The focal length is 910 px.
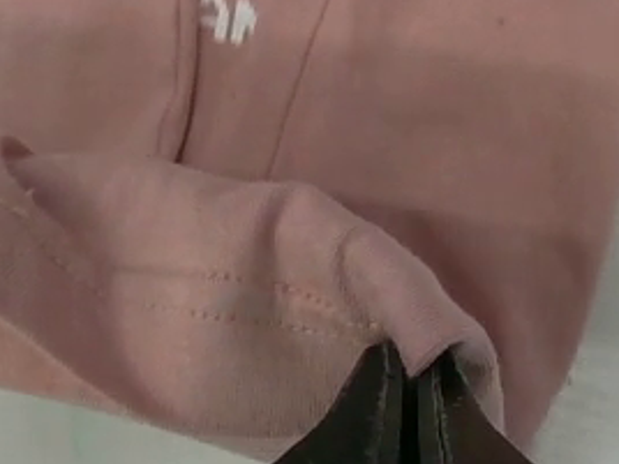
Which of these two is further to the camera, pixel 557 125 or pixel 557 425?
pixel 557 425

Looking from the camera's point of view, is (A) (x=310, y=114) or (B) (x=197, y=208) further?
(A) (x=310, y=114)

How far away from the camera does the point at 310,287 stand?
0.16 meters

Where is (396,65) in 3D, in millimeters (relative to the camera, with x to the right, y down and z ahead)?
(22, -42, 233)

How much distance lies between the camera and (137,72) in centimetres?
26.6

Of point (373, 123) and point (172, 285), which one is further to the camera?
point (373, 123)

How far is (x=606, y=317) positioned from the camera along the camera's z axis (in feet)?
0.77

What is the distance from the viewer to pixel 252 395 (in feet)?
0.53

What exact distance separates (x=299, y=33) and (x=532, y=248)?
83 mm

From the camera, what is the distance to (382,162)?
0.772 ft

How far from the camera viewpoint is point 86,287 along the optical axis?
0.17 metres

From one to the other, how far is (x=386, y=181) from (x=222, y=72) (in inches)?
2.28

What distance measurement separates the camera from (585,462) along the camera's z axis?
0.790 feet

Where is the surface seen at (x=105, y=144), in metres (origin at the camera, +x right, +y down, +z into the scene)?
(-0.058, -0.025, 0.270)

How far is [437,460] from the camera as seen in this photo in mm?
95

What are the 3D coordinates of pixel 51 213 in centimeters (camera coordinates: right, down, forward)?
(-4.5, -0.3, 16.8)

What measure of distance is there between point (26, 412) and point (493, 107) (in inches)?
7.23

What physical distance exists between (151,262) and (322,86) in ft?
0.30

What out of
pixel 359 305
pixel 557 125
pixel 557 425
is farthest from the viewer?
pixel 557 425

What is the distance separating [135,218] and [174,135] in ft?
0.32

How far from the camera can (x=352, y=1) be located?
0.772 feet

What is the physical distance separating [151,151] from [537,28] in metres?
0.11

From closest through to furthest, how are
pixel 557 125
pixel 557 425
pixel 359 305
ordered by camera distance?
1. pixel 359 305
2. pixel 557 125
3. pixel 557 425
